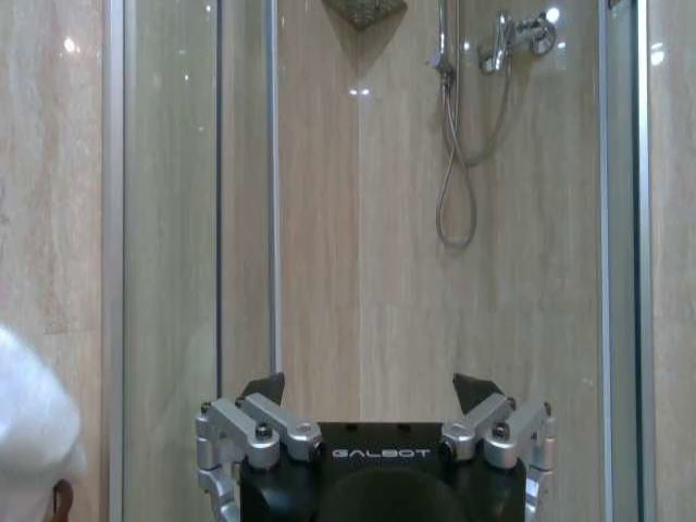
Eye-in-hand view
Question: Distance, pixel [367, 199] to pixel [571, 210]? In millimetres, please.
Answer: 668 mm

Question: What's the depth of pixel [571, 210] in this frame? In millimetres, please.
Answer: 929 mm

Question: the depth at pixel [621, 452]? In millimetres, please.
Answer: 536 mm

Question: From the viewpoint of this shot, is pixel [414, 322] under 2800 mm away?
Answer: yep

Question: For the log: distance between pixel [621, 452] and pixel [386, 312]? In millimetres, please.
Answer: 795 mm

Question: From pixel [429, 244], how far is pixel [19, 209]? In millimetres, please.
Answer: 1011 mm

